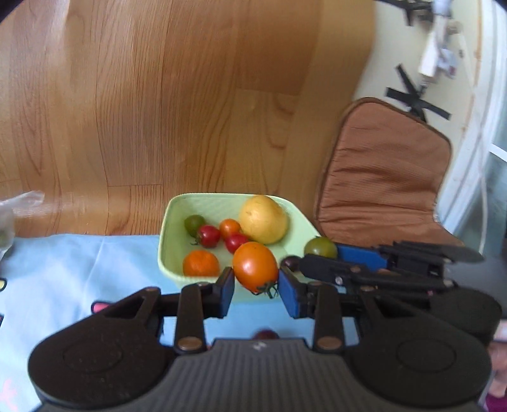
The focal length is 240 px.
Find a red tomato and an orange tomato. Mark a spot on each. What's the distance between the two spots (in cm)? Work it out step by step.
Red tomato: at (229, 242), depth: about 28.5 cm
Orange tomato: at (201, 263), depth: about 22.6 cm
Offset across the image: about 2.6 cm
Depth offset = 28.5 - 22.6 = 5.9 cm
Straight-line distance = sqrt(offset across the image^2 + depth offset^2) = sqrt(2.6^2 + 5.9^2) = 6.4 cm
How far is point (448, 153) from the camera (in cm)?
42.0
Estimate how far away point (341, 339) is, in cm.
6.1
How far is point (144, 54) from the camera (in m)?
0.200
